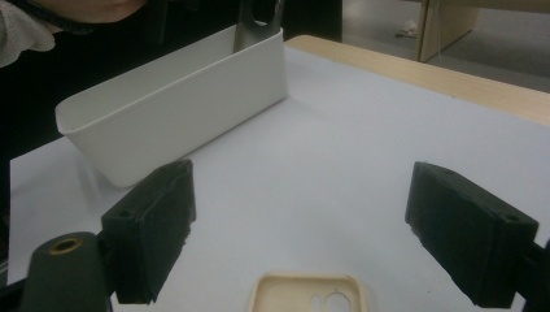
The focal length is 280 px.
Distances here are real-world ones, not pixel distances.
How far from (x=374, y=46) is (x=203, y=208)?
2056mm

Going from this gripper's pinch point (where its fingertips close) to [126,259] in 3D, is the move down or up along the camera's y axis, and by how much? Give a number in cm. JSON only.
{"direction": "down", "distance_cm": 1.7}

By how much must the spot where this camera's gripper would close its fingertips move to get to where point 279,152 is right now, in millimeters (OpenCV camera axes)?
(-3, -10, 221)

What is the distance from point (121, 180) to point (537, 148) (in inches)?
17.01

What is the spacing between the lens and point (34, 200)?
13.92 inches

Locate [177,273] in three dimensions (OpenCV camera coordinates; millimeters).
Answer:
(-85, 102, 244)

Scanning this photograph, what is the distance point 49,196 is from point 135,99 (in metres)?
0.16

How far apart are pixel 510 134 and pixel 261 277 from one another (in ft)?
0.94

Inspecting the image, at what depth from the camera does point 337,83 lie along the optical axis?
420mm

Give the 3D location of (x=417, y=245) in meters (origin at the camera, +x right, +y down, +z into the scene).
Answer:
(0.113, 0.071, 0.222)

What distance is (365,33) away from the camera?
7.190 ft

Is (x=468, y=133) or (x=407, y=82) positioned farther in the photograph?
(x=407, y=82)

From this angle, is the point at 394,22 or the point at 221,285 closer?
the point at 221,285

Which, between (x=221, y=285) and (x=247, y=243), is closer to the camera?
(x=221, y=285)

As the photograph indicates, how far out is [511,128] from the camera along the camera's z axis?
0.958 ft

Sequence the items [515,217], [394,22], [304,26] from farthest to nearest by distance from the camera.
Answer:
[394,22] > [304,26] > [515,217]

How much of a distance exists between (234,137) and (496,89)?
356 mm

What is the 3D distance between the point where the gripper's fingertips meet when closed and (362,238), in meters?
0.15

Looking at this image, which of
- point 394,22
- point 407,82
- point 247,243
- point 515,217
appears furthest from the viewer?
point 394,22

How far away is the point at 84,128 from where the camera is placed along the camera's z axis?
274 millimetres

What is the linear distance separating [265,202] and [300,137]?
0.10m

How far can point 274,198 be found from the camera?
28.5cm

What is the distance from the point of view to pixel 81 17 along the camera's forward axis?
29.8cm

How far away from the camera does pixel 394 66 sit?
0.47 metres

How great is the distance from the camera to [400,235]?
0.23 m

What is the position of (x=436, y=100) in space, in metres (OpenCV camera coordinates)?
(0.201, -0.068, 0.349)

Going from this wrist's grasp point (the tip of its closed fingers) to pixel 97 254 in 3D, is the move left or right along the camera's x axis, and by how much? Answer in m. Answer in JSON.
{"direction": "left", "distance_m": 0.046}
